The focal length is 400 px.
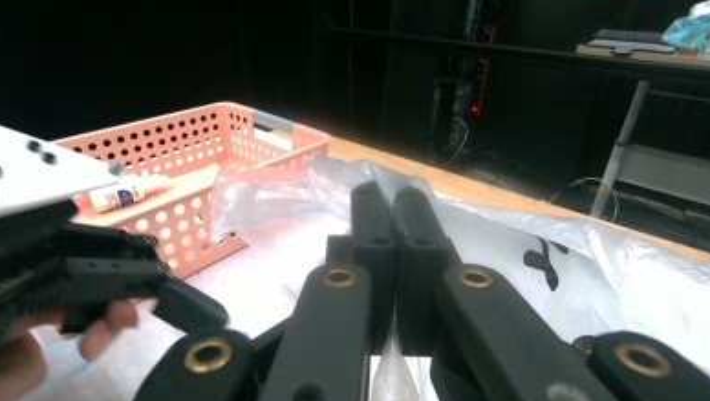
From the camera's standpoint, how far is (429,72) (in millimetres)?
1607

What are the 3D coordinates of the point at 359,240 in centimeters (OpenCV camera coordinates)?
(0.1, 0.9, 8.5)

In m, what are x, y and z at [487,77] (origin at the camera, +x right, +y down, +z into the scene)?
(0.647, -0.598, 1.944)

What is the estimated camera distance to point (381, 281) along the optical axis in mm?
84

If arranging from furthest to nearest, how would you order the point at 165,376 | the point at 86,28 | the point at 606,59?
the point at 86,28, the point at 606,59, the point at 165,376

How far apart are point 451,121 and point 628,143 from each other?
0.807 m

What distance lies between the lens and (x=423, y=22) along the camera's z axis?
4.880 feet

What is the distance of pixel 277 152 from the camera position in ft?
1.597

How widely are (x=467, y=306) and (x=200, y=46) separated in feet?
4.711

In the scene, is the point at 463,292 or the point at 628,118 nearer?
the point at 463,292

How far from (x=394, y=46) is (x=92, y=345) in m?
1.213

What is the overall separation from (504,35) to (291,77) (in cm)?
107.4

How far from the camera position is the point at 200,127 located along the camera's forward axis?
20.55 inches

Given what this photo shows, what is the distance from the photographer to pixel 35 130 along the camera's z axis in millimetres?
996

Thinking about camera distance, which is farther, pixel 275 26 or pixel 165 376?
pixel 275 26

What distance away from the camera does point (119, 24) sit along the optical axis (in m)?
1.076

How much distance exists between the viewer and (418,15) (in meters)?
1.447

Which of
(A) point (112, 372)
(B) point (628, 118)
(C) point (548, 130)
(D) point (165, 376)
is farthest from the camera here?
(C) point (548, 130)

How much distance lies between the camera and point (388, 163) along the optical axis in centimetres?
60.0

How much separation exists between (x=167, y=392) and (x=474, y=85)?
2.121m

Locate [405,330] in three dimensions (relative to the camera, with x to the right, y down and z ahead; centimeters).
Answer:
(1.1, 2.8, 8.4)

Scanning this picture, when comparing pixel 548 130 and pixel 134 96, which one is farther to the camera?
pixel 548 130

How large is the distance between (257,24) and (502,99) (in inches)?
45.87
